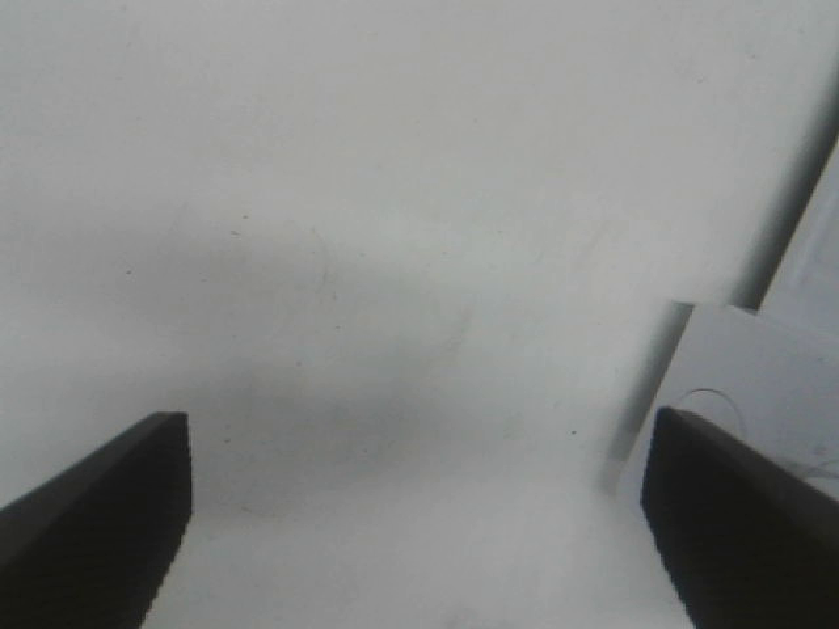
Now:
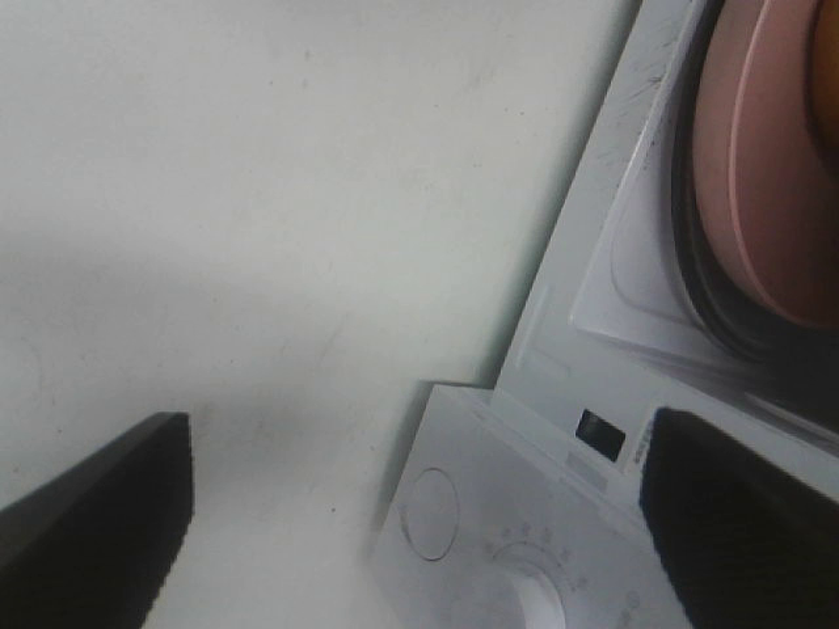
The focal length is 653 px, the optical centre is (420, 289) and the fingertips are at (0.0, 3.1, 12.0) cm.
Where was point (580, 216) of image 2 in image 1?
out of view
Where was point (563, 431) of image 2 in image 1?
out of view
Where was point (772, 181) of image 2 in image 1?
out of view
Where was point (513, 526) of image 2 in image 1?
[828, 444]
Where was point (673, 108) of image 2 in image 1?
out of view
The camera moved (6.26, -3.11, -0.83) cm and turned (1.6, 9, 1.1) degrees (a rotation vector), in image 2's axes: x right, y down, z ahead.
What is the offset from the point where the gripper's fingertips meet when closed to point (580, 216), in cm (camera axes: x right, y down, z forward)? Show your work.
Same point in image 1: out of view, so can't triangulate
Estimated depth: about 28.1 cm
Right of the camera = (x - centre x) * depth / focal length = (580 - 420) * 28.1 / 653 = 6.9 cm
Down from the camera = (y - centre y) * depth / focal length = (216 - 289) * 28.1 / 653 = -3.1 cm
Offset = (right, down, depth) - fingertips = (6.9, -3.1, 28.1) - (0.0, 3.1, 12.0) = (6.9, -6.2, 16.1) cm
Between the fingers? no
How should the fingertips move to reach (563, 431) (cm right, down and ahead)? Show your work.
Same point in image 1: out of view, so can't triangulate
Estimated depth: about 23.0 cm
Right of the camera = (x - centre x) * depth / focal length = (563 - 420) * 23.0 / 653 = 5.0 cm
Down from the camera = (y - centre y) * depth / focal length = (431 - 289) * 23.0 / 653 = 5.0 cm
Offset = (right, down, depth) - fingertips = (5.0, 5.0, 23.0) - (0.0, 3.1, 12.0) = (5.0, 1.9, 11.0) cm
Between the fingers? no
